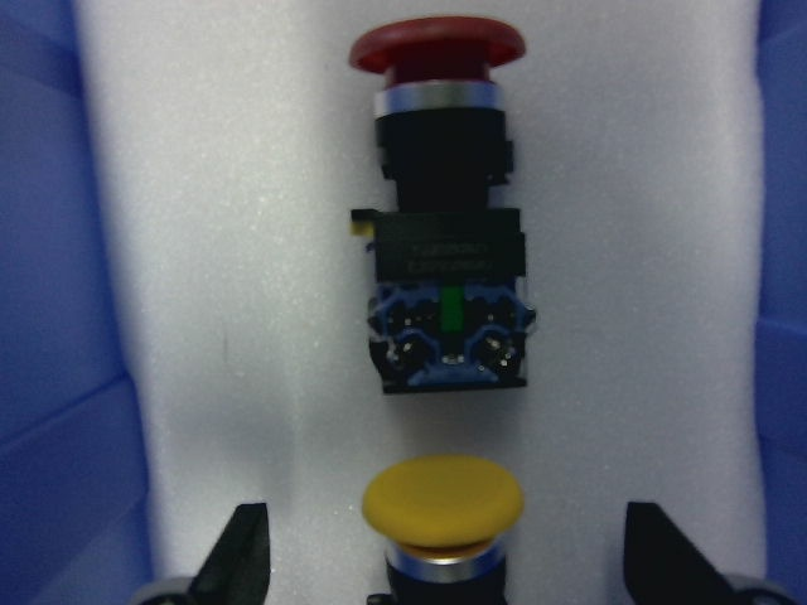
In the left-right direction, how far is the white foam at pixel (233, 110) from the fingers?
5.7 cm to the left
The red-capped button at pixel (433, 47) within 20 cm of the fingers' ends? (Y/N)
Y
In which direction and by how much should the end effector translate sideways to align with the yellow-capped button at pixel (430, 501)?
0.7 cm to the left
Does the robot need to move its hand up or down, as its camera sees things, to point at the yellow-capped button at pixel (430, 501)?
up
